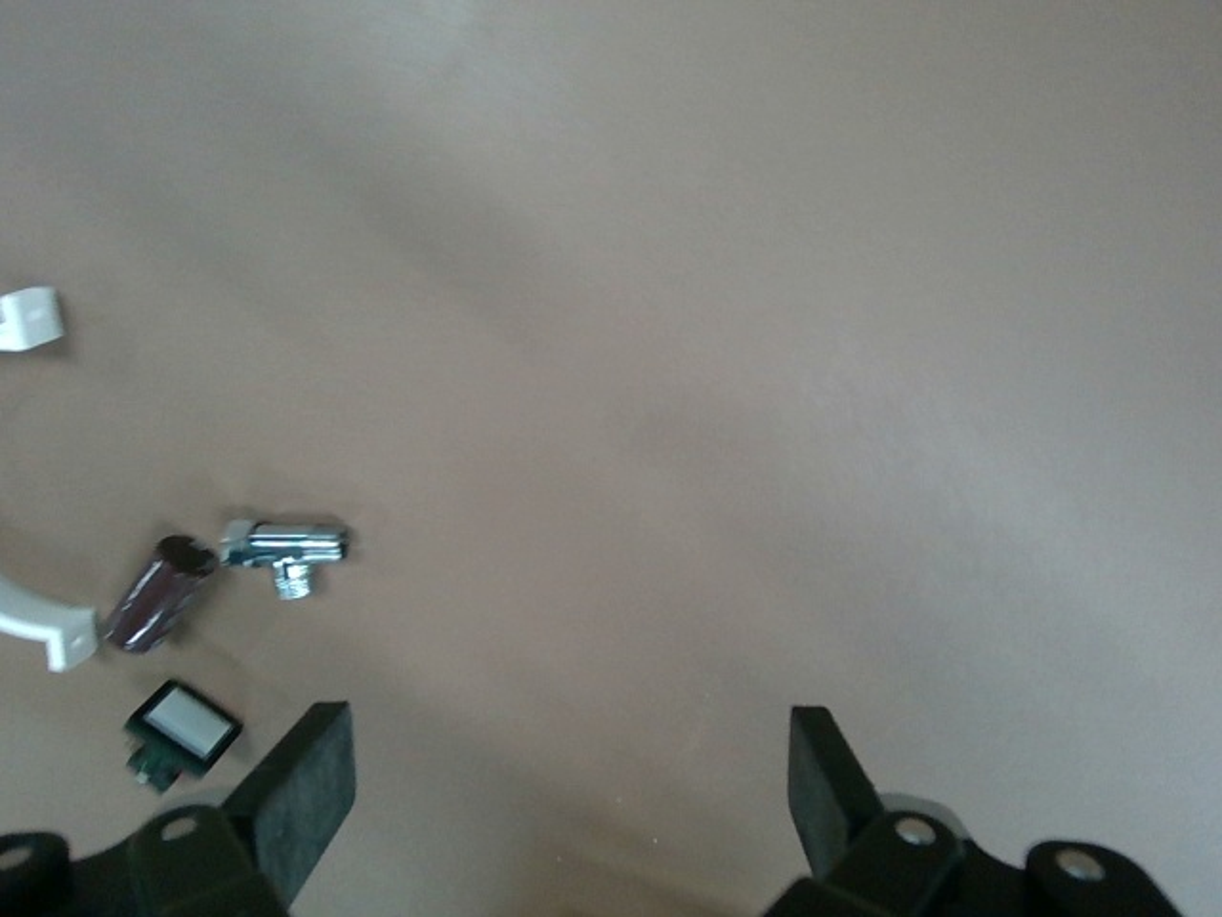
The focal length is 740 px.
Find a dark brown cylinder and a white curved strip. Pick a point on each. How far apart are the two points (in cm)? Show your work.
Dark brown cylinder: pixel (157, 595), depth ≈ 37.3 cm
White curved strip: pixel (29, 314), depth ≈ 34.5 cm
Difference in the image plane ≈ 14.4 cm
Depth difference = 37.3 − 34.5 = 2.8 cm
Straight-line distance = √(difference in the image plane² + depth difference²) = √(14.4² + 2.8²) = 14.7 cm
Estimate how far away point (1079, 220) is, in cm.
32.8
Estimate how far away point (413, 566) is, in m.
0.391
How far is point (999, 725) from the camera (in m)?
0.402
